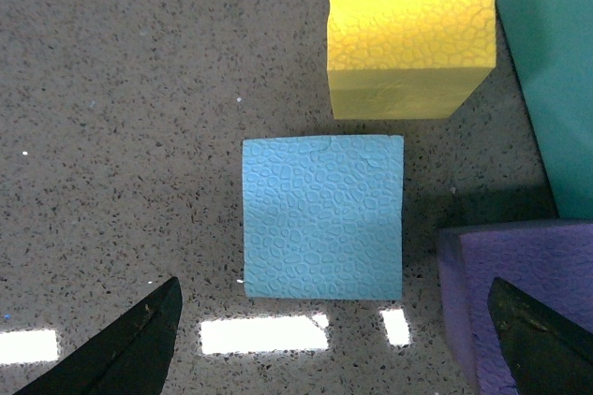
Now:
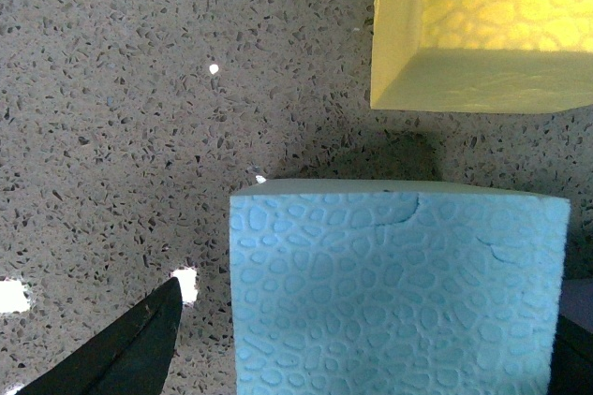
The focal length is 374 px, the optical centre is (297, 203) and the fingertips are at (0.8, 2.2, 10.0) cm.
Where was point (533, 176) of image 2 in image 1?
[441, 157]
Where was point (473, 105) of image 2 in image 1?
[393, 112]
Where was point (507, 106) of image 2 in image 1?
[412, 111]
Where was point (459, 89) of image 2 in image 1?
[371, 98]
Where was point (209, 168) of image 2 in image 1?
[234, 158]
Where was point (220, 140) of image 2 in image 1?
[242, 141]
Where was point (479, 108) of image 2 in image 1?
[398, 114]
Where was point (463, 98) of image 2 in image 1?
[381, 106]
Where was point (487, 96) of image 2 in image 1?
[393, 103]
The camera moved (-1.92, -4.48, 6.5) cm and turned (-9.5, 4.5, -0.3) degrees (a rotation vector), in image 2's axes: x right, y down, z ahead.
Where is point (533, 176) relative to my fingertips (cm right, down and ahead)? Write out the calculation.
Match in image 1: (441, 157)
Lens distortion: small
With the camera's turn undone = (441, 157) rotated by (9.5, -4.5, 0.3) degrees = (413, 95)
Shift in x = 413 − 533 = -120 px
Pixels from centre = 413 − 297 = 116 px
Depth = (focal length × move right − pixels from centre × move ahead) ÷ shift = (374 × (-1.92) − 116 × 6.5) ÷ (-120) = (-718.08 − 754) ÷ (-120) = -1472.08 ÷ (-120) = 12.3 cm
Right of the camera = (x − centre x) × depth ÷ focal length = (533 − 297) × 12.3 ÷ 374 = 7.8 cm
Down from the camera = (y − centre y) × depth ÷ focal length = (176 − 203) × 12.3 ÷ 374 = -0.9 cm
Offset = (right, down, depth) − fingertips = (7.8, -0.9, 12.3) − (0.8, 2.2, 10.0) = (7.0, -3.1, 2.3) cm
If I closed now, would that point be between the fingertips? no
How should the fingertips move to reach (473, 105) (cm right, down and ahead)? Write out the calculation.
Match in image 1: (393, 112)
Lens distortion: small
With the camera's turn undone = (393, 112) rotated by (9.5, -4.5, 0.3) degrees = (367, 46)
Shift in x = 367 − 473 = -106 px
Pixels from centre = 367 − 297 = 70 px
Depth = (focal length × move right − pixels from centre × move ahead) ÷ shift = (374 × (-1.92) − 70 × 6.5) ÷ (-106) = (-718.08 − 455) ÷ (-106) = -1173.08 ÷ (-106) = 11.1 cm
Right of the camera = (x − centre x) × depth ÷ focal length = (473 − 297) × 11.1 ÷ 374 = 5.2 cm
Down from the camera = (y − centre y) × depth ÷ focal length = (105 − 203) × 11.1 ÷ 374 = -2.9 cm
Offset = (right, down, depth) − fingertips = (5.2, -2.9, 11.1) − (0.8, 2.2, 10.0) = (4.4, -5.1, 1.1) cm
If I closed now, would that point be between the fingertips? no
